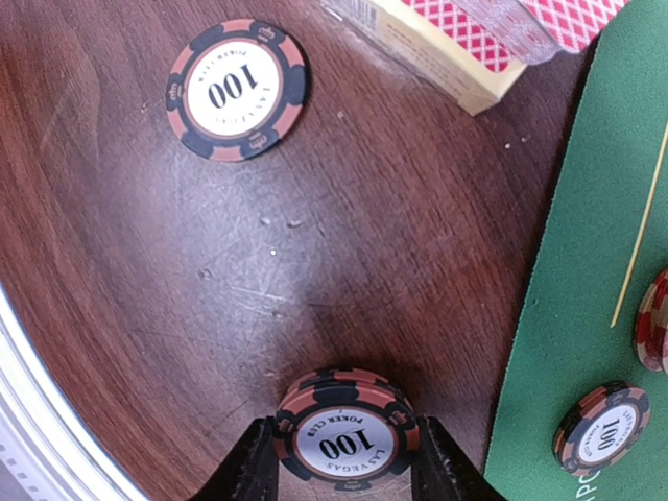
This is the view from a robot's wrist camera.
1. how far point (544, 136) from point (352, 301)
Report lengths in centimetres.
~7cm
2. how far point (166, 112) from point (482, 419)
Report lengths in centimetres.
~13cm
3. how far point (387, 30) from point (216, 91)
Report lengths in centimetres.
~5cm
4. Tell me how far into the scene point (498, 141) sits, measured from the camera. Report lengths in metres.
~0.08m
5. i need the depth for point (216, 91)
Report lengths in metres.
~0.08m
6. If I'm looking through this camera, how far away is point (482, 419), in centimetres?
~10cm
